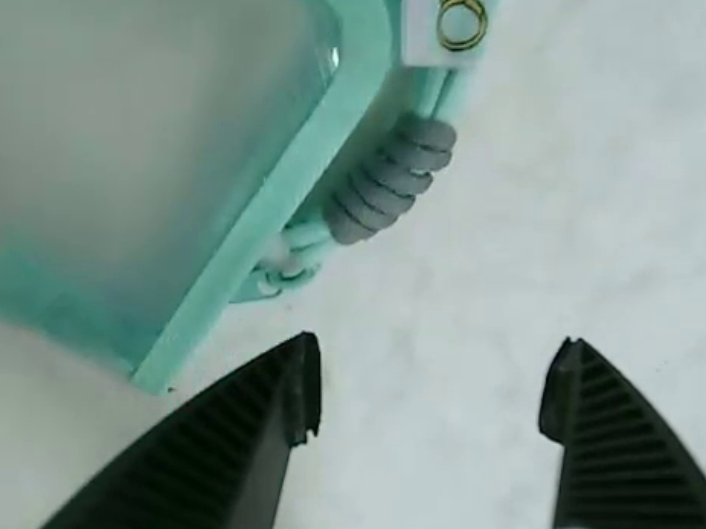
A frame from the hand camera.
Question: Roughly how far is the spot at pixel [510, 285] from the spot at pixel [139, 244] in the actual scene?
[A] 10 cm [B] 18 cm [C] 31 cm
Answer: A

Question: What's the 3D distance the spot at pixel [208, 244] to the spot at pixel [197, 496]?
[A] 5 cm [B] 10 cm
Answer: B

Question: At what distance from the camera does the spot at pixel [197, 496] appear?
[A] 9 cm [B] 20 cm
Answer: A

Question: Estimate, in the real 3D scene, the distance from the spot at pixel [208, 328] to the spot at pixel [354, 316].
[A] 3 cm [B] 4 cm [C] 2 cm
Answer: B

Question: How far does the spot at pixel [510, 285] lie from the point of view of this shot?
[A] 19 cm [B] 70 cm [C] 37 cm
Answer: A

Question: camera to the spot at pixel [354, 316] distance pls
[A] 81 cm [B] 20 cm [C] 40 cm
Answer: B

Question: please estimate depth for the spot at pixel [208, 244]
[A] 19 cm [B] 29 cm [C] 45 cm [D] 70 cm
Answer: A

